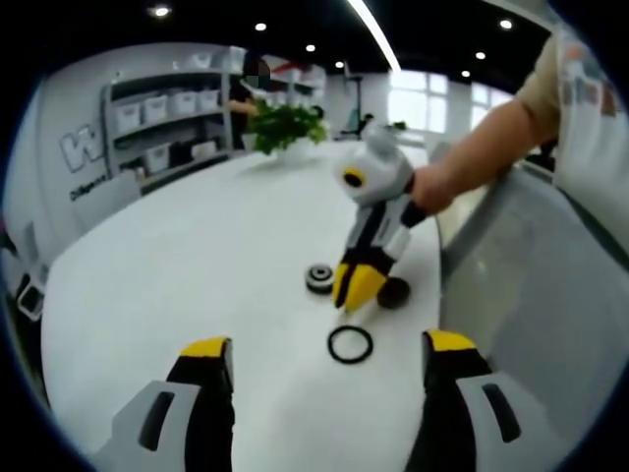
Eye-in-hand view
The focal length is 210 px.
depth of the point located at [285, 124]
Give it in centimetres.

73.5 cm.

I want to know how far point [309, 76] is from the camera. Give it in centimetres.

337.5 cm.

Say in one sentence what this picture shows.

A fisheye view shows a white table with a few small round objects on it, while a person's hand holds a white, black and yellow gripper device over them.

Range to point [144, 258] (centimetres)?

32.3 cm.

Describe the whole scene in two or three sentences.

A long white table fills the middle of a room with a dark ceiling and bright lights, and a black ring and other small round items lie on it near a hand-held gripper with yellow tips. A green plant sits toward the far end of the table, with shelves of white bins behind it. Two more yellow-tipped gripper fingers show at the bottom of the view.

Please determine how far apart the point located at [285, 124] and point [253, 241] are. Give it in centimetres.

59.6 cm.

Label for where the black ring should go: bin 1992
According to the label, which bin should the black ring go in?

The black ring should go in bin 1992.

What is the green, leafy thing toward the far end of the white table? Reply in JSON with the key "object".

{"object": "plant"}

